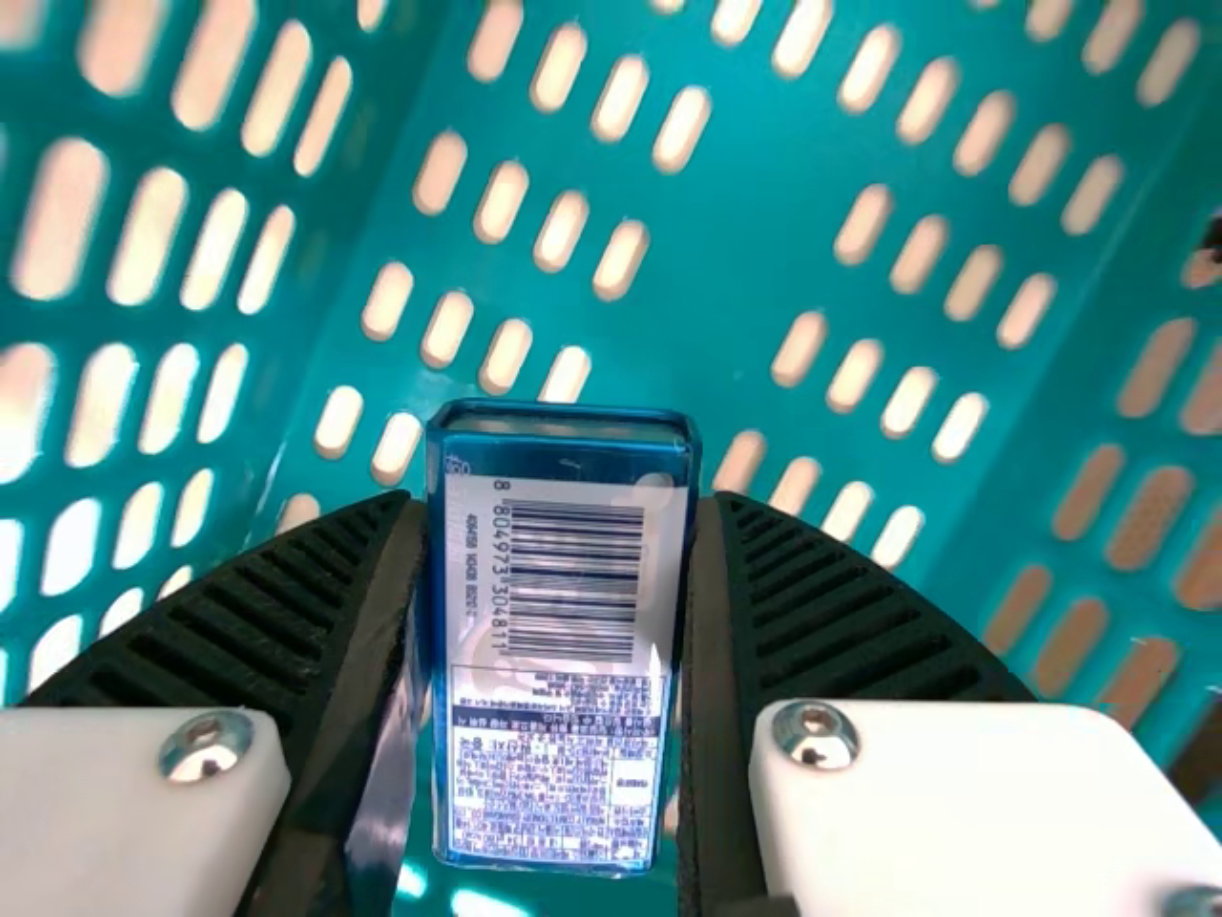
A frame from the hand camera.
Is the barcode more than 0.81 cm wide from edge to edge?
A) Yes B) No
A)
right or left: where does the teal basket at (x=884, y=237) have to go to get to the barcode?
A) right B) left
B)
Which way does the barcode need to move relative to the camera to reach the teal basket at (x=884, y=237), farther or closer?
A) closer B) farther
B)
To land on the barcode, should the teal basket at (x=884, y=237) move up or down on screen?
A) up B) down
B)
